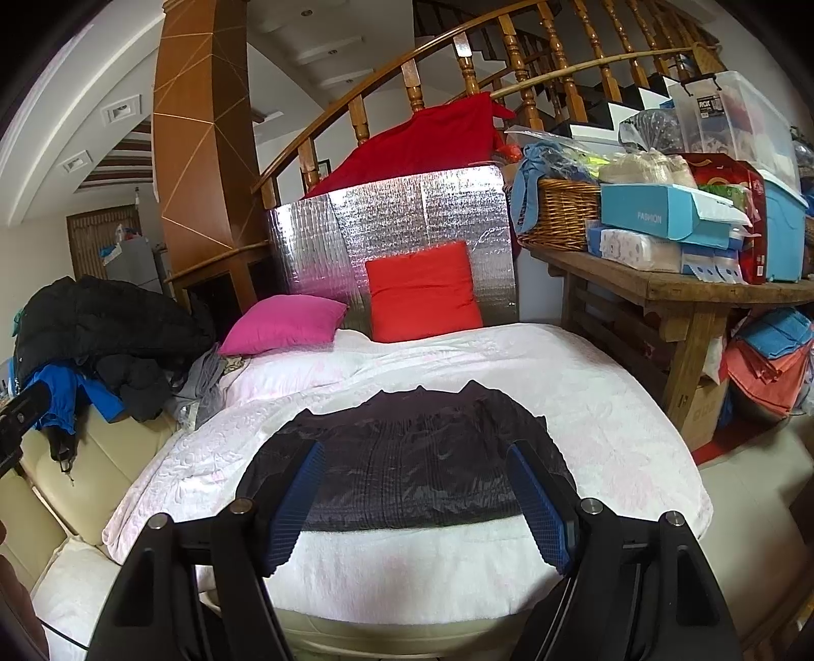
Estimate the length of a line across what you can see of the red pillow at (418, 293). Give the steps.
Physical size ≈ 39.5 cm
Edges: (371, 302), (472, 283)
Apparent size = √((472 - 371)² + (302 - 283)²) = 103 px
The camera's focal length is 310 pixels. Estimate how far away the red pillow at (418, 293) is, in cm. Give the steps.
Distance = focal length · physical size / apparent size = 310 · 39.5 / 103 = 118.9 cm
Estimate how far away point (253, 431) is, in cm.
69.2
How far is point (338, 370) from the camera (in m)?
0.906
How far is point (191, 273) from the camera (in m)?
1.050
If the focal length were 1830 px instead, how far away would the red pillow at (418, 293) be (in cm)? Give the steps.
Distance = focal length · physical size / apparent size = 1830 · 39.5 / 103 = 701.8 cm
